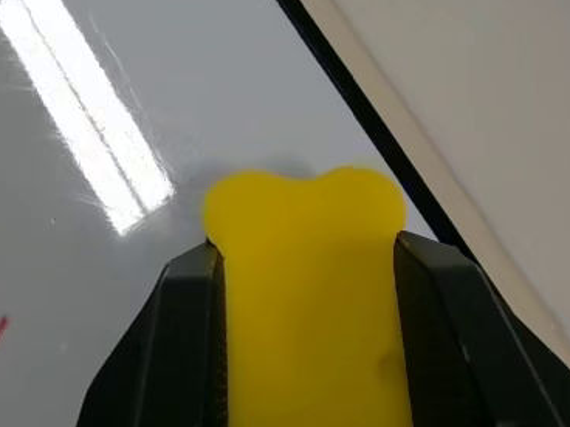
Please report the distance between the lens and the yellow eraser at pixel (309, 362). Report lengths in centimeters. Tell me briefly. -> The depth is 8.5 cm.
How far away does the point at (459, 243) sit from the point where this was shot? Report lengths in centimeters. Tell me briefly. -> About 12.3 cm from the camera.
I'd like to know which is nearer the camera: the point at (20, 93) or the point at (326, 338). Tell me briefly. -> I'd say the point at (326, 338).
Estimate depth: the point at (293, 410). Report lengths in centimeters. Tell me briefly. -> 8.2 cm.
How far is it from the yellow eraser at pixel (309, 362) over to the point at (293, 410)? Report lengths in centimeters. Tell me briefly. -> Close to 0.7 cm.
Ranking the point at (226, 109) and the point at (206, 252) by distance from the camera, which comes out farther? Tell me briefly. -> The point at (226, 109) is the more distant one.
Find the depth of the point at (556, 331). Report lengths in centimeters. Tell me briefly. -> I'd estimate 12.1 cm.
